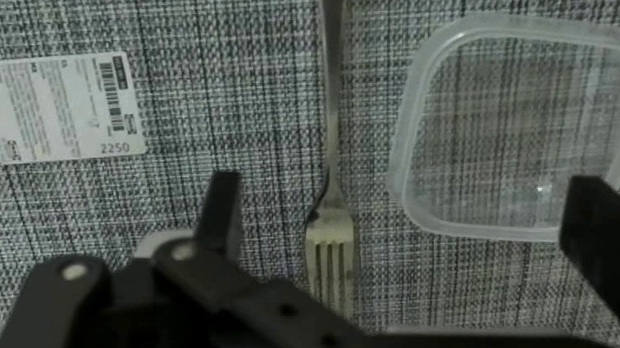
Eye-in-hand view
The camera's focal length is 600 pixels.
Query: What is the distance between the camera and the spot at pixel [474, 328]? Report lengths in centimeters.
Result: 31.2 centimeters
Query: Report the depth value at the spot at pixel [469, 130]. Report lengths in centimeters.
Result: 25.3 centimeters
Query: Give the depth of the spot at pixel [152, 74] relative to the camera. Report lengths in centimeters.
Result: 23.0 centimeters
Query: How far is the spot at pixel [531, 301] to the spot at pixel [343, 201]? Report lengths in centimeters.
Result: 11.5 centimeters
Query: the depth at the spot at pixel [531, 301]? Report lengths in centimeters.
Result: 30.5 centimeters
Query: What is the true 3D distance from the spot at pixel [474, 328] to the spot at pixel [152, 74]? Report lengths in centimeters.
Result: 20.2 centimeters
